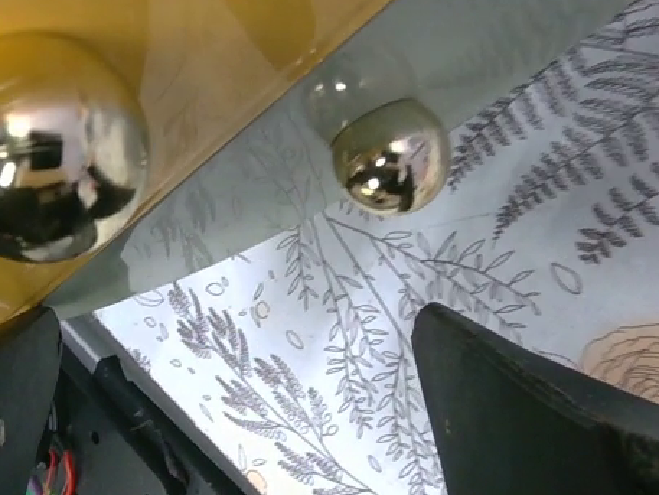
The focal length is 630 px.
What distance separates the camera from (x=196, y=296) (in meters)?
0.240

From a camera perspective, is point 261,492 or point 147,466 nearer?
point 261,492

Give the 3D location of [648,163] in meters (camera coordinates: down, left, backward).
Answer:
(-0.019, -0.073, -0.155)

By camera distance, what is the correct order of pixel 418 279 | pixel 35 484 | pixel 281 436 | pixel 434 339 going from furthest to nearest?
1. pixel 35 484
2. pixel 281 436
3. pixel 418 279
4. pixel 434 339

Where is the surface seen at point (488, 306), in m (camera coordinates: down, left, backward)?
(0.016, -0.043, -0.179)

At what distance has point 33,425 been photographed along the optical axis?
123 millimetres

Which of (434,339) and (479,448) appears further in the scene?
(434,339)

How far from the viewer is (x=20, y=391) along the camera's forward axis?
115mm

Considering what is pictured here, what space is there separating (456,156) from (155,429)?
0.171 m

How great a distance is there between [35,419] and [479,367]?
8.8 cm

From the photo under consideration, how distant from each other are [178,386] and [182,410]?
0.010 m

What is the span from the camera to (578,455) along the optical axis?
8.2cm

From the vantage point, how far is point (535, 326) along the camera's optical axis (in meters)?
0.173

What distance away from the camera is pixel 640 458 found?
0.070 metres

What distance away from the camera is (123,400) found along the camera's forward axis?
10.72 inches

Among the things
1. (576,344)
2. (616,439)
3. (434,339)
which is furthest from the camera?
(576,344)

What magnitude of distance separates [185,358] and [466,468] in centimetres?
15.2

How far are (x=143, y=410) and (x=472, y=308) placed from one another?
0.157 metres

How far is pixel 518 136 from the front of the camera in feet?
0.558

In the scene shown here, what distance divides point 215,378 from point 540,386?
163 millimetres

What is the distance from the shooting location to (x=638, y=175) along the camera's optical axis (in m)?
0.156

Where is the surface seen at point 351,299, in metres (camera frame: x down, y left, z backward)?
(0.017, -0.006, -0.202)
